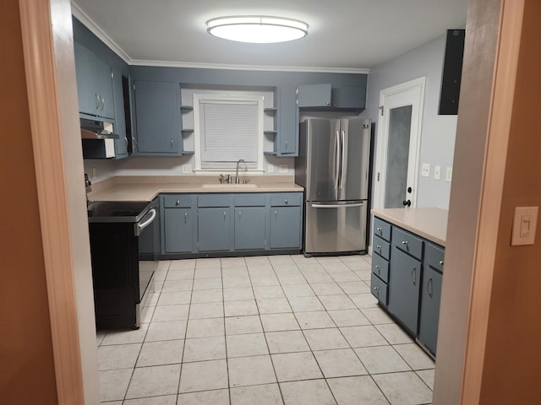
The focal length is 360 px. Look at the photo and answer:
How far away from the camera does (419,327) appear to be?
8.23 feet

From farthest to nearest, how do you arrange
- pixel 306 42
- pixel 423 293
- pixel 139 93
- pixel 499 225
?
1. pixel 139 93
2. pixel 306 42
3. pixel 423 293
4. pixel 499 225

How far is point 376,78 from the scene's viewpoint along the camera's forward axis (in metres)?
4.46

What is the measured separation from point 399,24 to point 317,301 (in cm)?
245

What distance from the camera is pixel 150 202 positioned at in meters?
3.25

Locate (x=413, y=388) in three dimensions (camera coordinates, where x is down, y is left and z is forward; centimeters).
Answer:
(111, -85, 213)

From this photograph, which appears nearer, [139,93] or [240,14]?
[240,14]

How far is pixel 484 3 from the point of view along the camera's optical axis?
3.22 feet

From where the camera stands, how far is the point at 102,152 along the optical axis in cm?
275

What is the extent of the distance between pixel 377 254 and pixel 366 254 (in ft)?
5.22

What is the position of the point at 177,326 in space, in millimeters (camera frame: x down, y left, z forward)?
(978, 738, 2828)

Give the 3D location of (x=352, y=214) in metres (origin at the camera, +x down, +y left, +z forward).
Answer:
(0.16, -1.04, 4.53)

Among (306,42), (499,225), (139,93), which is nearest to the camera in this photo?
(499,225)

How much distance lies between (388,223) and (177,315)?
6.27 feet

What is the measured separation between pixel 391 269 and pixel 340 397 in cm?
119

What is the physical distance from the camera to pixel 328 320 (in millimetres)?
2934

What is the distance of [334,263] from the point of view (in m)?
4.34

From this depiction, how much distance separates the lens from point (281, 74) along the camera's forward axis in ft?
15.1

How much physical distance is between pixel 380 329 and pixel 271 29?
254 cm

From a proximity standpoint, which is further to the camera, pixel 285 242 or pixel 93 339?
pixel 285 242

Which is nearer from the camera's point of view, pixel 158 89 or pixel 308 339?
pixel 308 339

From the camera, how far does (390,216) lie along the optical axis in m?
2.88

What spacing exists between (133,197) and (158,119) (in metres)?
1.32
